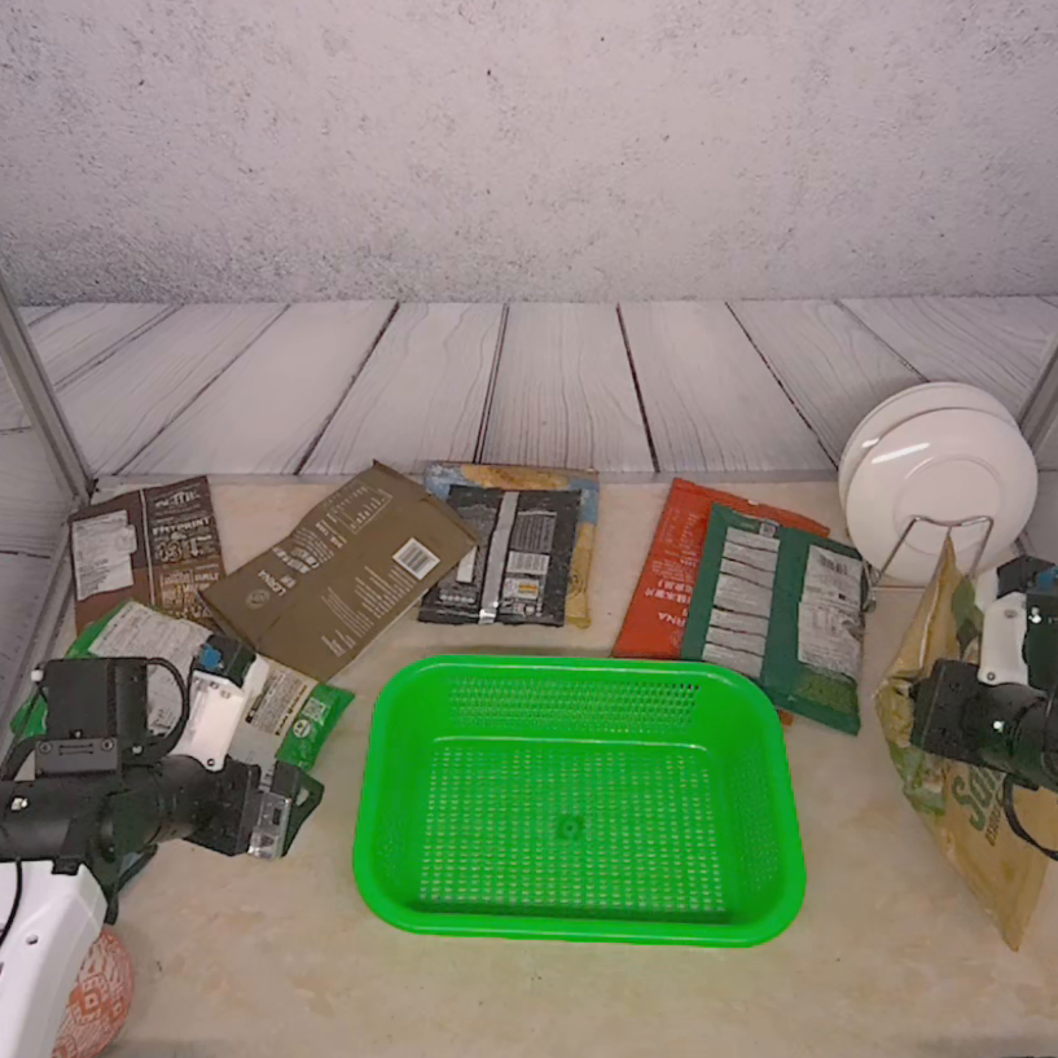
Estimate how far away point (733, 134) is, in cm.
93.6
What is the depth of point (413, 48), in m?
0.881
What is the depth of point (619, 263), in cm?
104.1
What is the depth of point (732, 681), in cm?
92.7
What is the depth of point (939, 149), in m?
0.951
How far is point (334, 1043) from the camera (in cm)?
81.4
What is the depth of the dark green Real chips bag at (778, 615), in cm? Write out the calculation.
Edges: (693, 591), (863, 639)
True size ≈ 18.8 cm
Size in the image = √((863 − 693)² + (639 − 591)²) = 177 px
Focal length ≈ 980 px
Distance from the camera = focal length × true size / size in the image = 980 × 18.8 / 177 = 104.1 cm
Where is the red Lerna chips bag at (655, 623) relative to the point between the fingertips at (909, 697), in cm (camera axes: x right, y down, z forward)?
-14.4, -3.4, 31.6
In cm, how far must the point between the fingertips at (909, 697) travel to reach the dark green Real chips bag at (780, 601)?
32.8
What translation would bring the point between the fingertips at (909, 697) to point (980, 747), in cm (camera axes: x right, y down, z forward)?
-0.8, 1.4, -12.6
